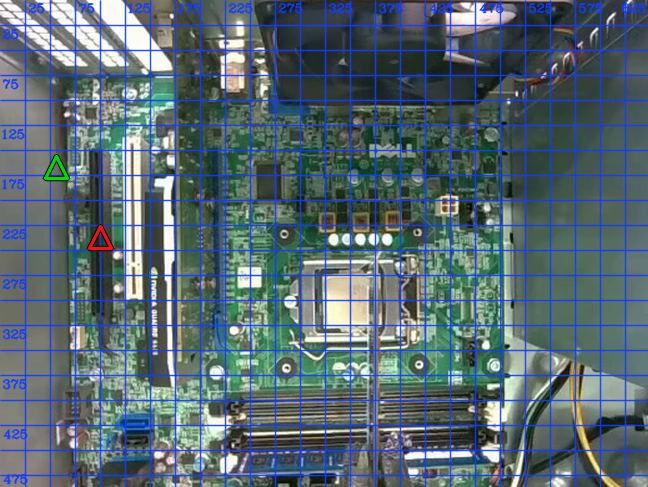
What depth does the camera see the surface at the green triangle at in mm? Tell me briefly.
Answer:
277 millimeters from the camera.
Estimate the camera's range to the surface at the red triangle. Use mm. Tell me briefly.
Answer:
About 269 millimeters.
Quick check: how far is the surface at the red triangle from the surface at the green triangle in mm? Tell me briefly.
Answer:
Looks like 47 millimeters.
